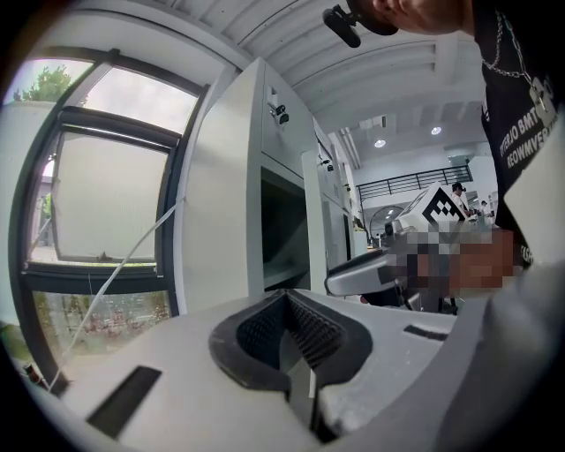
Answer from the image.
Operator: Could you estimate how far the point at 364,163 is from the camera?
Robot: 5.800 m
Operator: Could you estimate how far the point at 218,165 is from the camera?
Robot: 0.270 m
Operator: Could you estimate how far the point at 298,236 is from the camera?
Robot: 0.481 m
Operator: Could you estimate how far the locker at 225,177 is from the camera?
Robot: 0.240 m
